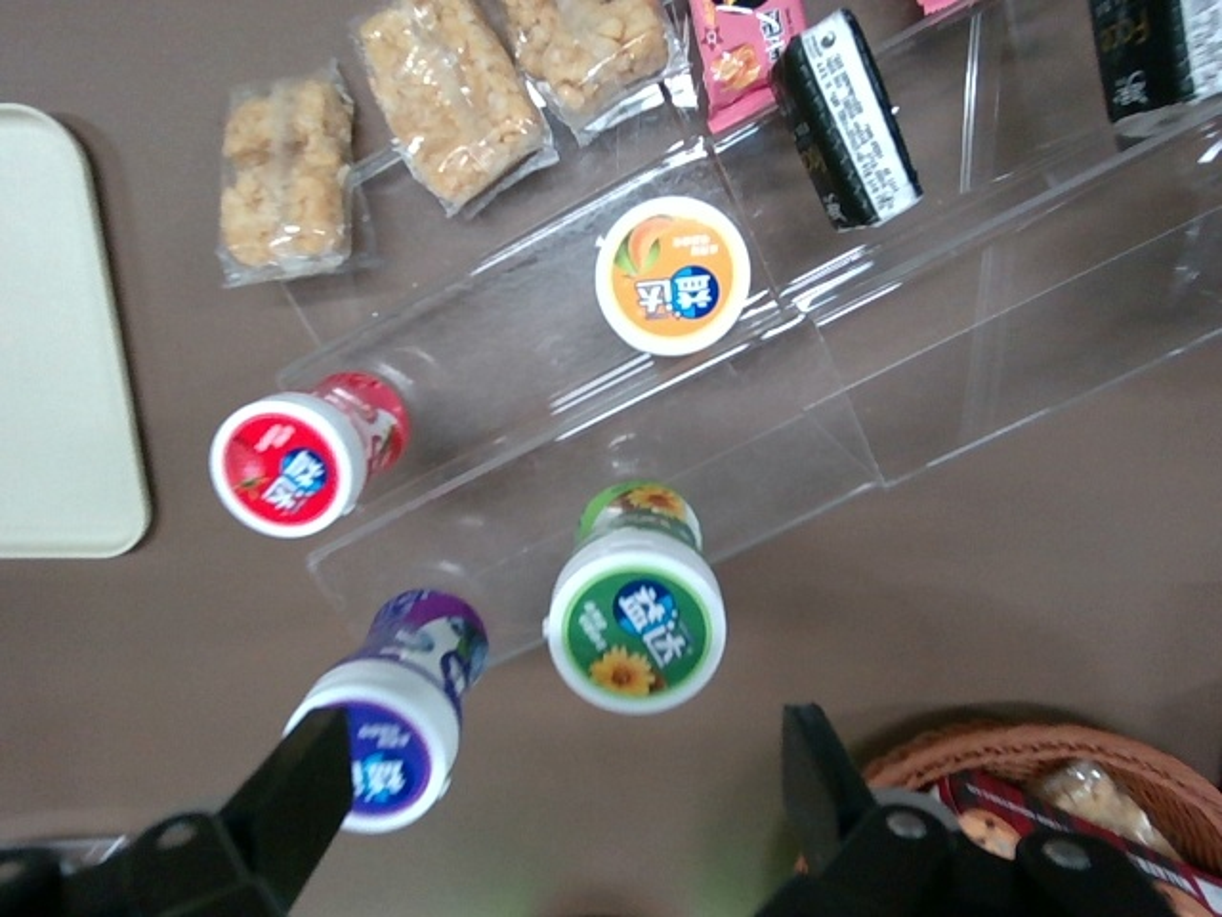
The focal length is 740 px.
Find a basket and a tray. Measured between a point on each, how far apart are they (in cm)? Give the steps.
Basket: pixel (1032, 784), depth: about 45.3 cm
Tray: pixel (67, 342), depth: about 44.3 cm
Offset across the image: about 65.2 cm
Depth offset = 45.3 - 44.3 = 1.0 cm
Straight-line distance = sqrt(offset across the image^2 + depth offset^2) = sqrt(65.2^2 + 1.0^2) = 65.2 cm
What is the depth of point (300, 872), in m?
0.117
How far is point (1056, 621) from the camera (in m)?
0.462
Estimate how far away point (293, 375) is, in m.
0.445
